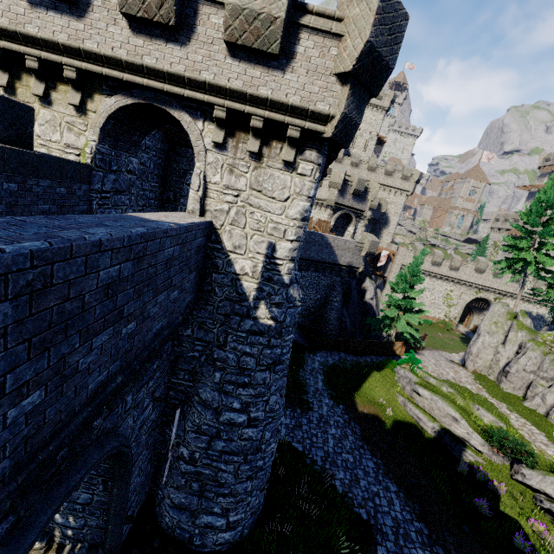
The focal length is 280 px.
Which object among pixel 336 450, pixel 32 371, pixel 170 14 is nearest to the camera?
pixel 32 371

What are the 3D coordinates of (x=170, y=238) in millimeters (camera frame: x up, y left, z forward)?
(756, 2097, 5434)

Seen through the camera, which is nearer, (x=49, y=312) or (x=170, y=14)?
(x=49, y=312)

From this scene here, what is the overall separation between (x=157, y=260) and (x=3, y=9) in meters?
7.90

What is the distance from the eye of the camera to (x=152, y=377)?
798 centimetres

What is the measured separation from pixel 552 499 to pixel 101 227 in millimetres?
21958

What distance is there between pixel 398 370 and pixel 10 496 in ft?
75.3

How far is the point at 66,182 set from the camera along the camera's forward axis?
715 cm

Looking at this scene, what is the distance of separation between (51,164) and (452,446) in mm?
22637

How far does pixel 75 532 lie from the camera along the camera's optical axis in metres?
8.12

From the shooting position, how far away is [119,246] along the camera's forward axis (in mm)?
3803

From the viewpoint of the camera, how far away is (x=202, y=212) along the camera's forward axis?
323 inches

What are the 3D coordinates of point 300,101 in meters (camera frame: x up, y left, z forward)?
(4.41, -0.60, 6.98)

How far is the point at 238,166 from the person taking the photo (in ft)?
25.8

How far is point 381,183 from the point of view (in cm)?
4788

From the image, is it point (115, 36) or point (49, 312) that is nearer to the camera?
point (49, 312)

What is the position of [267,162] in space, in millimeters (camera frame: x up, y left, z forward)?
(3230, 280, 7801)

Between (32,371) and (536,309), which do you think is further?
(536,309)

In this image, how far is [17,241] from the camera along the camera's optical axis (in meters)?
2.47

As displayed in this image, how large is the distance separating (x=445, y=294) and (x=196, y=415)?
48.2 metres

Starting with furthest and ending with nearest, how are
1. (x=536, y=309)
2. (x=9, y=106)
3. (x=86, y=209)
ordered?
(x=536, y=309) > (x=86, y=209) > (x=9, y=106)

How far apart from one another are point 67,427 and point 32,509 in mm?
1851

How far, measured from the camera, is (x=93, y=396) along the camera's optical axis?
13.5ft
